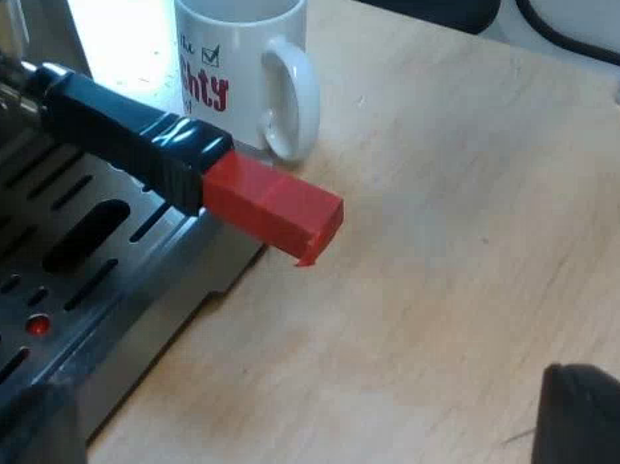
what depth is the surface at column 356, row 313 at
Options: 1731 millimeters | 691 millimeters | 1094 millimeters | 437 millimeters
437 millimeters
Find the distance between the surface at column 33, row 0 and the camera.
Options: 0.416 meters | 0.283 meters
0.416 meters
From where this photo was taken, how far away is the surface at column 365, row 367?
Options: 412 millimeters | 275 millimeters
412 millimeters
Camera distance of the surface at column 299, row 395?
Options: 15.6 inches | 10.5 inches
15.6 inches
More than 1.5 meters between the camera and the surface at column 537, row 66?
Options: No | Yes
No
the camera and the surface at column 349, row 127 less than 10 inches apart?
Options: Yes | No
No
